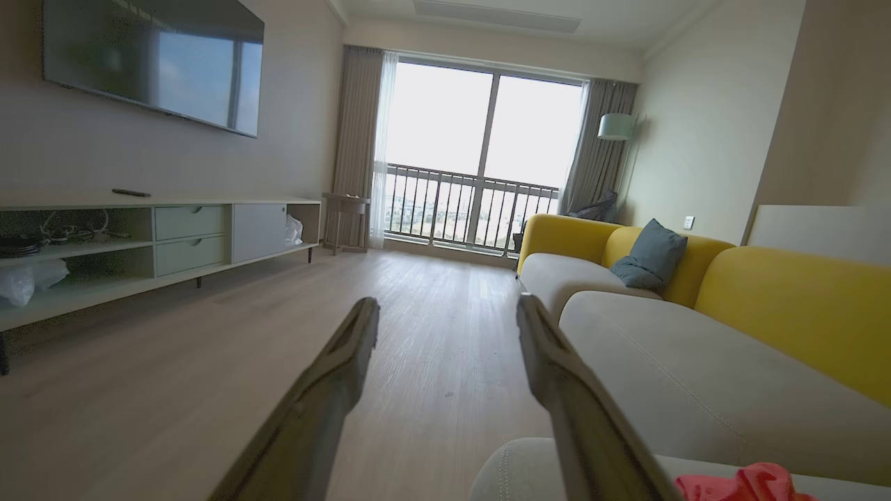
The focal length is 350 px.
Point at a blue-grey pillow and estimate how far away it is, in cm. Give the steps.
Position in the image: (651, 261)
Opposite edges: (629, 286), (675, 232)
Size in pixels = sqrt((675 - 629)**2 + (286 - 232)**2) = 71 px
Real size ~ 34.3 cm
Depth = focal length * real size / size in pixels = 350 * 34.3 / 71 = 169.1 cm
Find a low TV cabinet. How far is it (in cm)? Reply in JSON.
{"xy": [161, 236], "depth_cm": 136.6}
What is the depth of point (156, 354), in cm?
119.0
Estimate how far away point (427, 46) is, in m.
3.419
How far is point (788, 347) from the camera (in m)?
1.072
